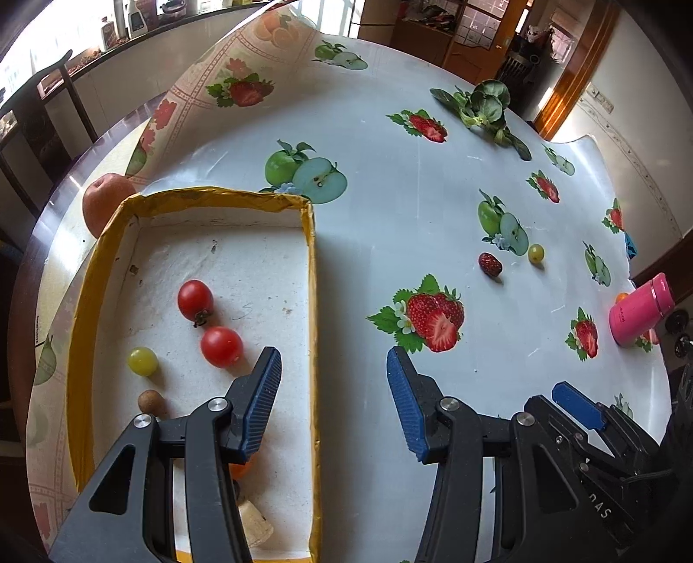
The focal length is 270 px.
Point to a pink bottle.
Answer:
[641,309]

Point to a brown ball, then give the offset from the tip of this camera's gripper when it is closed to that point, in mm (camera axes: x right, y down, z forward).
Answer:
(151, 402), offset (-130, 50, 14)

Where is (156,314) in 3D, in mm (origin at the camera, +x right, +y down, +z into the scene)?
(-150, 26, 191)

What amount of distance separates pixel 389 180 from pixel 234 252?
18.0 centimetres

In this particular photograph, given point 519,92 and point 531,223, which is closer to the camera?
point 531,223

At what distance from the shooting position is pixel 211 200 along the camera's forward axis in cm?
21.0

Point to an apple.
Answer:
(106,203)

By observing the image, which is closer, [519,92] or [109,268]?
[109,268]

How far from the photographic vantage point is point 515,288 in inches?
9.95

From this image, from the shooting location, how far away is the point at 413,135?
0.297 m

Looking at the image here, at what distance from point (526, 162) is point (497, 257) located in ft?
0.828

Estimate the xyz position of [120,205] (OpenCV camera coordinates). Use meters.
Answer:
(-0.194, -0.072, 0.179)

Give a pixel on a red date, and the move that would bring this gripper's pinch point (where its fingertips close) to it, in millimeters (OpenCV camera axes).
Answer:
[490, 264], offset (164, -55, 113)

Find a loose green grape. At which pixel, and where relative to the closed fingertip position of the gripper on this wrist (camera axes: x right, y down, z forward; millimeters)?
(536,253), offset (254, -73, 130)

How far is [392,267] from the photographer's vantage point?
0.793 feet

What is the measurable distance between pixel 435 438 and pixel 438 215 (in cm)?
25.4

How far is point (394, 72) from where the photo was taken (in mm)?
333

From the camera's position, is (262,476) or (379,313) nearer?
(262,476)

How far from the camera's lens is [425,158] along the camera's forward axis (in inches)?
11.41

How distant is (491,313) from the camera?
235mm

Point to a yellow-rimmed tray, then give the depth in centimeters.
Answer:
(309, 242), 20.0 centimeters

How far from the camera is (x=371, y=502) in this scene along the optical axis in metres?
0.150

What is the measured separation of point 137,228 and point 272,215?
14.2 centimetres
